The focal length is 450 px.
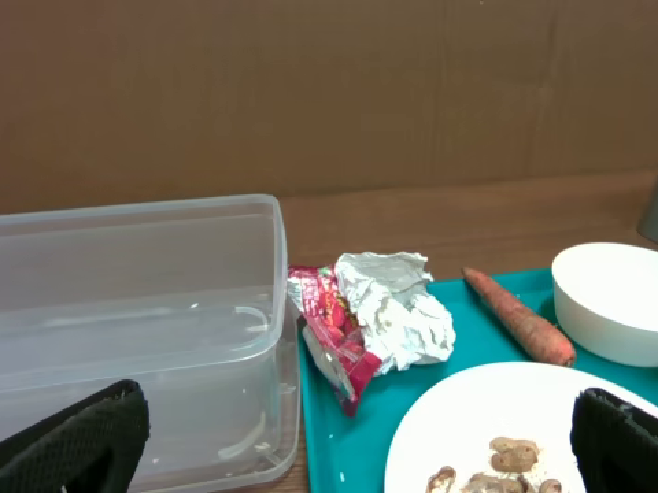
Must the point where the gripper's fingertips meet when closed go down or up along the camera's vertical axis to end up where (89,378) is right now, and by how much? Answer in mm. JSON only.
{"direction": "down", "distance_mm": 26}

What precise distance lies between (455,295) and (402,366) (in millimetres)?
117

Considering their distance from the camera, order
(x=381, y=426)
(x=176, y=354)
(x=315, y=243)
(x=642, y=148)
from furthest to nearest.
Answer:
(x=642, y=148), (x=315, y=243), (x=176, y=354), (x=381, y=426)

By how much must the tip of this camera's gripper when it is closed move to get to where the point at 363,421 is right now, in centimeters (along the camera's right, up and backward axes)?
(1.7, -8.1, -19.7)

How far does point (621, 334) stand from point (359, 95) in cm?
40.7

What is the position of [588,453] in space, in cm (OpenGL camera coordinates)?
(5.2, -4.2, -8.5)

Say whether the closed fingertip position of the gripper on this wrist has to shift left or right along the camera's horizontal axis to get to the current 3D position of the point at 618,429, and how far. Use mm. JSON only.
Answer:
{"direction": "right", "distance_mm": 46}

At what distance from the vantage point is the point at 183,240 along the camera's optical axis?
0.37 metres

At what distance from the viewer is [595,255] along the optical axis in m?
0.37

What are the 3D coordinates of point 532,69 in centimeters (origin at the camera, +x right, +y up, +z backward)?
(26.7, 23.3, -56.3)

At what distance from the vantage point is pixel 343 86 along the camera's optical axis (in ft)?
1.84

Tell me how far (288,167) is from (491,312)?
0.35 meters

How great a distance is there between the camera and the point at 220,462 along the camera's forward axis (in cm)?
25.5

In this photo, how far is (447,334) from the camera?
320mm

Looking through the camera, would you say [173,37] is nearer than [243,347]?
No

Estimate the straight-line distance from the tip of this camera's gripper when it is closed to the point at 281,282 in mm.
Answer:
172

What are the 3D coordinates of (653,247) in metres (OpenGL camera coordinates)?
(0.353, -0.001, -0.456)

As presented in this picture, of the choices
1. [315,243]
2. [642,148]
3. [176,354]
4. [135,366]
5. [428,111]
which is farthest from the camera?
[642,148]

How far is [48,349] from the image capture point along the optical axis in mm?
371

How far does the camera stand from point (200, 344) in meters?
0.36

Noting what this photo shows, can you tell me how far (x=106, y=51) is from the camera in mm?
533

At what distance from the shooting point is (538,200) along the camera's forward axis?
1.857ft

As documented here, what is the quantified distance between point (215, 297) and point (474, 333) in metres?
0.22

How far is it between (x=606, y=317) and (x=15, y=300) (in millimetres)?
461

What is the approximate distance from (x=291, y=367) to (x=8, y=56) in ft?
1.64

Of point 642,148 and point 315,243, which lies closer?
point 315,243

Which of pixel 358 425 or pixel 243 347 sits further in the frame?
pixel 358 425
